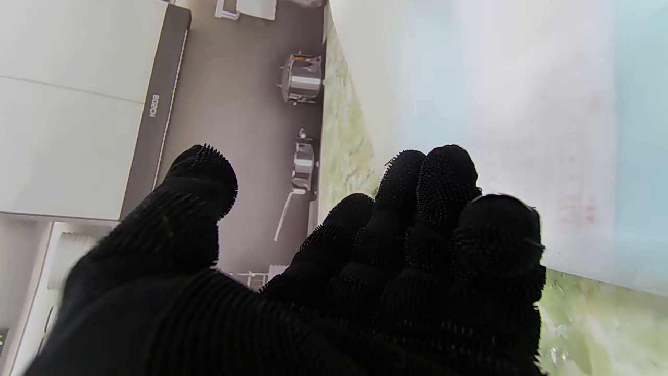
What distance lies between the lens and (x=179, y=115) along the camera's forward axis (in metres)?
0.592

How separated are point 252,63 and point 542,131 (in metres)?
0.641

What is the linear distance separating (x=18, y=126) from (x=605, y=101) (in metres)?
0.756

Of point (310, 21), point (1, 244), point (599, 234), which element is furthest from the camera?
point (310, 21)

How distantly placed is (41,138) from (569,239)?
72.6 centimetres

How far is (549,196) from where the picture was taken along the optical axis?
0.127 m

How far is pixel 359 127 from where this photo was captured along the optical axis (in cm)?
34.7

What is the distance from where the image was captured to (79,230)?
502 mm

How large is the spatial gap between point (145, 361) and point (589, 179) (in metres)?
0.153

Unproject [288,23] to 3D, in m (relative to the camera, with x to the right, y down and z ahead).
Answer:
(-0.102, -0.390, 0.680)

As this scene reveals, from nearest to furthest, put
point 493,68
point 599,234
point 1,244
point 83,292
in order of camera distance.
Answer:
1. point 83,292
2. point 599,234
3. point 493,68
4. point 1,244

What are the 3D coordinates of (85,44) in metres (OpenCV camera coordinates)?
(-0.464, -0.268, 0.529)

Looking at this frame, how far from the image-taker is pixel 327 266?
0.103 meters

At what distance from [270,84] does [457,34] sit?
52.9 centimetres

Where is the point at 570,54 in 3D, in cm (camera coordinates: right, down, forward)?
(10.8, -6.0, 12.7)

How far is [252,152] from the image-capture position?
0.632 metres

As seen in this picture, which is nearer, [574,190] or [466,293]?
[466,293]

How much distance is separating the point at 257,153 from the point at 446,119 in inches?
19.72

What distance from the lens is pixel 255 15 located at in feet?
2.165

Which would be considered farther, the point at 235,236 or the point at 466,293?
the point at 235,236

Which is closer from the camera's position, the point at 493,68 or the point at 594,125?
the point at 594,125

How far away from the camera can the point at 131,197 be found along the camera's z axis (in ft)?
1.749

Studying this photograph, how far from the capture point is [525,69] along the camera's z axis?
0.485ft
